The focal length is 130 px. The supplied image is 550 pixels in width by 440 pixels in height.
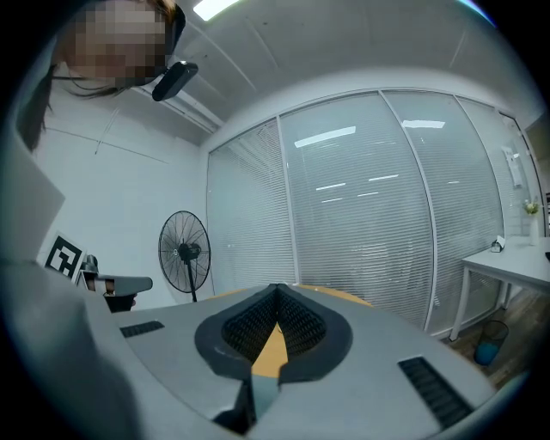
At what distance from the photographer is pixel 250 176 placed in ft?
4.13

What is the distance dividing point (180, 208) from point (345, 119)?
6.449 ft

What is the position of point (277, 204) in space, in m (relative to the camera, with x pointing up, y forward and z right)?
(0.140, 1.115, 0.004)

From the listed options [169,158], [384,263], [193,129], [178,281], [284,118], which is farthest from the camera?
[193,129]

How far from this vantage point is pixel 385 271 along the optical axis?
72.5 cm

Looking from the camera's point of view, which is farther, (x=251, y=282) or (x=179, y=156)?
(x=179, y=156)

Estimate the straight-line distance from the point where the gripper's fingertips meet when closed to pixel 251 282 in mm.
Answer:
1212

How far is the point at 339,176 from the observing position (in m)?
0.91

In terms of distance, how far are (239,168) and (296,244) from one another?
1.00 metres

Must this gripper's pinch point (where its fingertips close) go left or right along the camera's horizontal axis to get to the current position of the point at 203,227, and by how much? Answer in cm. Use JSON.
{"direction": "left", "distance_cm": 71.0}

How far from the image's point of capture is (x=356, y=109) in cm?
85.3

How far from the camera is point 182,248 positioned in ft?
3.46

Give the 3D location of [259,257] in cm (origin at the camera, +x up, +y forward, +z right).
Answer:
(-33.8, 114.9, -16.0)

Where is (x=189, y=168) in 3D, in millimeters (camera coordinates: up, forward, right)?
(708, 1520, -1197)

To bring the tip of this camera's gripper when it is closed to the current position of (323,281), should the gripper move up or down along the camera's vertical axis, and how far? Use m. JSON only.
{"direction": "down", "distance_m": 0.414}

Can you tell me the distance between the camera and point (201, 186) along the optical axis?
1.57m

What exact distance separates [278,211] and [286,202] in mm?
104

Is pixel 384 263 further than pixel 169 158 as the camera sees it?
No

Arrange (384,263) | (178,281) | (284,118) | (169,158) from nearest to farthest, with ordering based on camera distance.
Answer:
(384,263) < (178,281) < (284,118) < (169,158)

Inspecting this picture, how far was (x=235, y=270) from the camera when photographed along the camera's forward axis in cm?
125.1

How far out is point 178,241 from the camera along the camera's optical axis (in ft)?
3.45

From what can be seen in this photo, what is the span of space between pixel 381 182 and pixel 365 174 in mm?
131

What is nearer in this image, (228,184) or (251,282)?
(251,282)

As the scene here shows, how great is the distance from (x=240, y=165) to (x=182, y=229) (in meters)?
0.89

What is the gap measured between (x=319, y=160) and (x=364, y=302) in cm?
102.9

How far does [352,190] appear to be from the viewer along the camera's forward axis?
866 mm

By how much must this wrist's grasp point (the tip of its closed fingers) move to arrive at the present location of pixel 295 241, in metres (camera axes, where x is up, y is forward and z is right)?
(-0.120, 0.912, 0.155)
